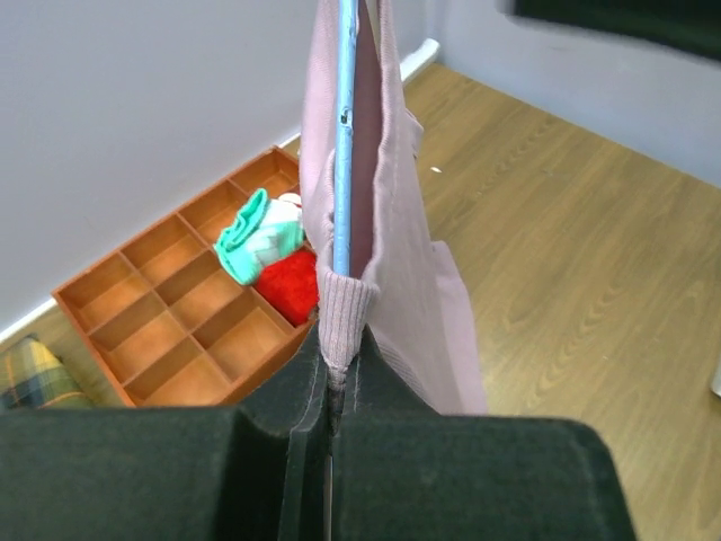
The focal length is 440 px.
Input: Where along the depth axis is the point at (x=158, y=28), counting from the camera?
Options: 493 mm | 794 mm
Output: 493 mm
Input: Is the separation between the point at (x=669, y=214) and the camera under 850 mm?
Options: No | Yes
Output: Yes
Input: What's the depth to the point at (x=447, y=210)?
Options: 287 mm | 62 mm | 616 mm | 134 mm
Output: 616 mm
Input: Judging from the image, how far is the point at (x=158, y=28) from the point at (x=222, y=250)?
Options: 141 mm | 259 mm
Output: 259 mm
